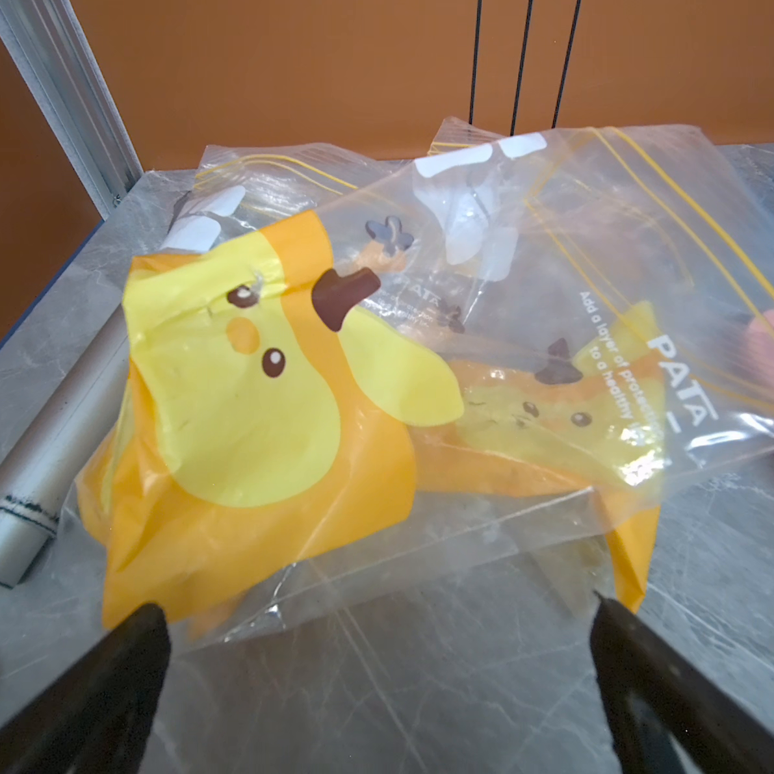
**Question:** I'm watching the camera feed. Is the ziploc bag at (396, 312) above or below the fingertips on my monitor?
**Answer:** In the image, the ziploc bag at (396, 312) is above the fingertips.

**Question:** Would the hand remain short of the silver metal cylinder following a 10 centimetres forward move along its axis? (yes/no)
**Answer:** No.

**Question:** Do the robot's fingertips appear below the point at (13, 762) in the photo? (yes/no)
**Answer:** No.

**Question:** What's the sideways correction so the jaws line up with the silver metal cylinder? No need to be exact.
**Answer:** The side-to-side move that centers the gripper on the silver metal cylinder is 14 centimetres left.

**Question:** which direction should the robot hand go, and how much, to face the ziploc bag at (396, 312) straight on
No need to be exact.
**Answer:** Before approaching the ziploc bag at (396, 312), the arm must first move 0 centimetres right and 4 centimetres up.

